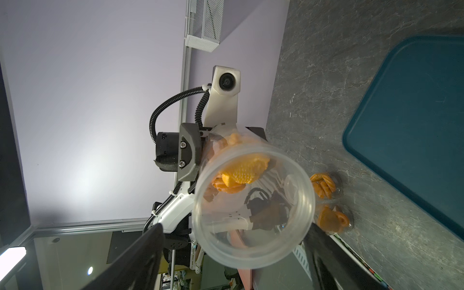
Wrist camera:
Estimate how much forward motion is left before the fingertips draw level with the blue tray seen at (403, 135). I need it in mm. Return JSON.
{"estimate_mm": 199}

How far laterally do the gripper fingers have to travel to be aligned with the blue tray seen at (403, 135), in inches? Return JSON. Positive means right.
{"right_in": 11.7}

